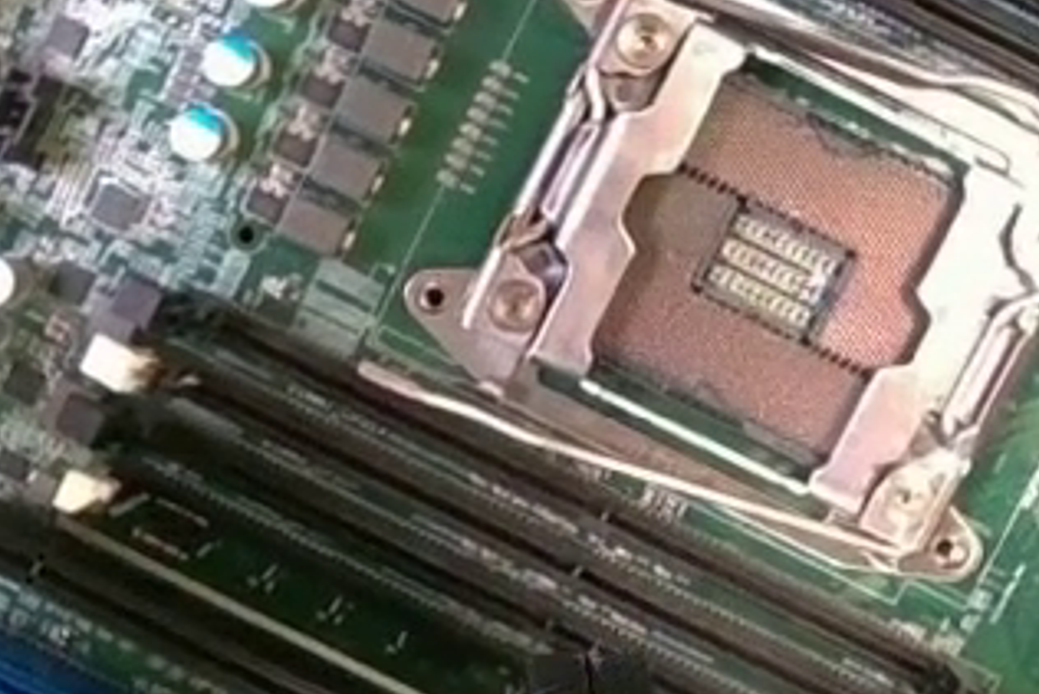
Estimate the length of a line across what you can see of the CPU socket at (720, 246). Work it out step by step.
Physical span ≈ 8.3 cm
Edges: (532, 175), (1024, 360)
Span in pixels = √((1024 − 532)² + (360 − 175)²) = 526 px
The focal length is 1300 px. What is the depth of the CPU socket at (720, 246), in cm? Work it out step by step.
Depth = focal length × physical span / span in pixels = 1300 × 8.3 / 526 = 20.5 cm
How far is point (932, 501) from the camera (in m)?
0.20
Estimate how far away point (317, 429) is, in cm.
21.0
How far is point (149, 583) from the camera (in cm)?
21.3
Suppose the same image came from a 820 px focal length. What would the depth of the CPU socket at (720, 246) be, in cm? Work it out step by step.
Depth = focal length × physical span / span in pixels = 820 × 8.3 / 526 = 12.9 cm
